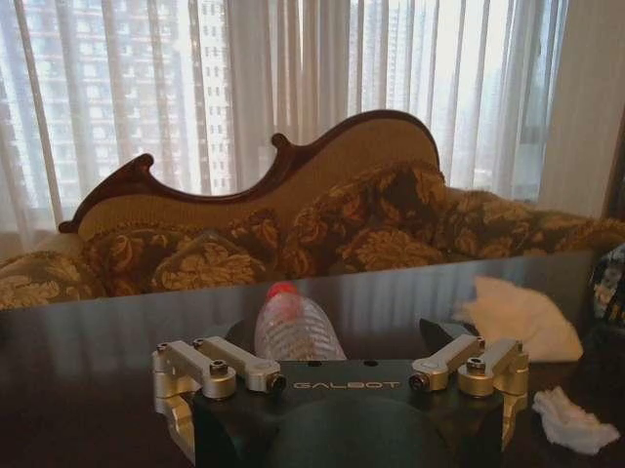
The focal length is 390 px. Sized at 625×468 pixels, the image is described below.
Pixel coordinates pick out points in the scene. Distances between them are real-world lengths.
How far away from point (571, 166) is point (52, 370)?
2.377 m

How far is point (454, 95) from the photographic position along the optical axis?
242.5 cm

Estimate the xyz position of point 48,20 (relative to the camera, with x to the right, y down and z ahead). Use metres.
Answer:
(-1.226, -1.008, 1.768)

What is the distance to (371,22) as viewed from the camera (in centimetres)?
219.7

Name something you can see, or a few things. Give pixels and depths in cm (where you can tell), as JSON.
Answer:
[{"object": "tissue", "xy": [522, 316], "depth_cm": 34.3}, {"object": "table", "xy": [99, 341]}]

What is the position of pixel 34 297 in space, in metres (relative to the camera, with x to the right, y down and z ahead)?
(-0.724, 0.157, 0.990)

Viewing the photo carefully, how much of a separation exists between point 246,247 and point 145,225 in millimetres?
374

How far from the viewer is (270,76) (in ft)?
6.930

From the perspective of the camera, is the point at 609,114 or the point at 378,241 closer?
the point at 378,241

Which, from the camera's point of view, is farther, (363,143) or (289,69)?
(289,69)

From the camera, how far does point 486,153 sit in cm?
261.1

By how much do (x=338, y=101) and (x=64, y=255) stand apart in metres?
1.654

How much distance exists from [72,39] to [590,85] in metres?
2.521

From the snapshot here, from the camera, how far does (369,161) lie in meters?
1.694

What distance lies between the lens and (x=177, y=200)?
1.577 metres

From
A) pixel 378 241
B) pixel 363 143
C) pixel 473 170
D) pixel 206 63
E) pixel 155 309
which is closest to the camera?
pixel 155 309

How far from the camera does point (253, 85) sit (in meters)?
2.100

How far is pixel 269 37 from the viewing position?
6.756ft
